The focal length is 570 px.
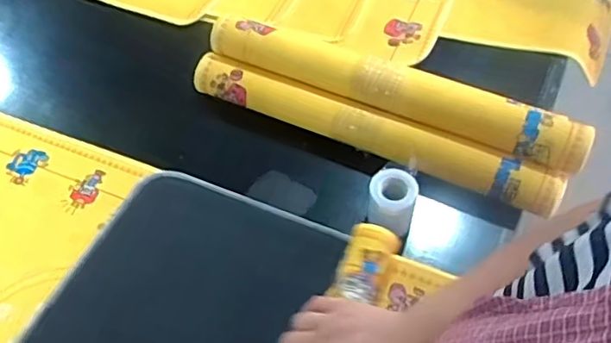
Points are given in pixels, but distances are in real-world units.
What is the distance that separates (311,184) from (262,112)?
13.9cm

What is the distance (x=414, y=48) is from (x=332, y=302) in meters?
0.50

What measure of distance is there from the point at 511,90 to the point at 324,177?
336mm

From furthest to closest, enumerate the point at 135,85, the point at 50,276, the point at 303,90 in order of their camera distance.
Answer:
the point at 135,85, the point at 303,90, the point at 50,276

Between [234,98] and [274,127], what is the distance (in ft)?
0.24

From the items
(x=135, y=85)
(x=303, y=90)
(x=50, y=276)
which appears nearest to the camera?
(x=50, y=276)

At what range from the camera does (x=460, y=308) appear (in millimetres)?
512

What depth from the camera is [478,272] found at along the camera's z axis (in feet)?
1.74

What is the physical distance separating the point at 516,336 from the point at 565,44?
0.72 meters

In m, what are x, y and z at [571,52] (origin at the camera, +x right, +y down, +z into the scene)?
(0.417, -0.187, 0.890)

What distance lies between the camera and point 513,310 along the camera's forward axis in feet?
1.16

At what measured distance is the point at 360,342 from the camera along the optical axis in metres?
0.50

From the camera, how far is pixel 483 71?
0.87 m

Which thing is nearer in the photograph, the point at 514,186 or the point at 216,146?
the point at 514,186

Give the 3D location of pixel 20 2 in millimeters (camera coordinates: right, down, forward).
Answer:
(-521, -310, 1038)

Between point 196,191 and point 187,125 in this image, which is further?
point 187,125

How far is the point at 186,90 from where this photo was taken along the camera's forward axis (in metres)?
0.88

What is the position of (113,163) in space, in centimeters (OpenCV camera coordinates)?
(-25.5, -1.1, 75.3)

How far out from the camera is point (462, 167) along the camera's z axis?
0.70m

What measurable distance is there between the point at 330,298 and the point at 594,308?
29.4 cm

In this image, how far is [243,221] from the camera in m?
0.67

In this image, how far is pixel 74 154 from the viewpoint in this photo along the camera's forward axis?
76.6cm

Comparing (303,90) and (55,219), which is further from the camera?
(303,90)
